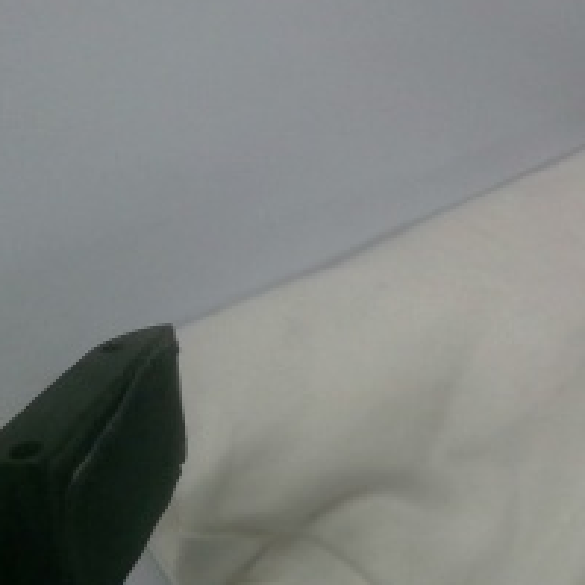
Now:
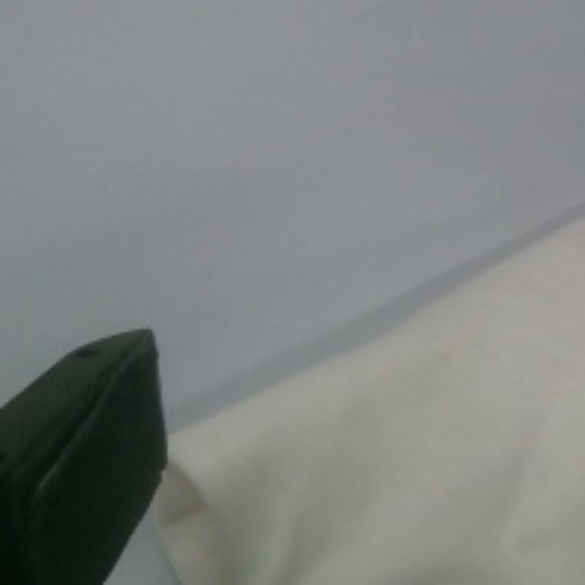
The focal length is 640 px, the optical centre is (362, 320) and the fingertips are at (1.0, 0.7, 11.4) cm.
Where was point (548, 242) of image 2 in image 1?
[497, 195]
